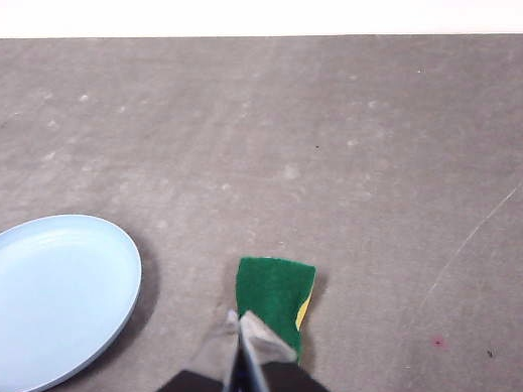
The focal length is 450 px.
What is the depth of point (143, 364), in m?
0.377
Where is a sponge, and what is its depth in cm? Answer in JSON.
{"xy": [274, 287], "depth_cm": 36.9}
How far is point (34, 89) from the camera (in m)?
0.721
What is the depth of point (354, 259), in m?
0.421
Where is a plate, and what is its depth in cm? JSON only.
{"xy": [41, 297], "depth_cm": 43.0}
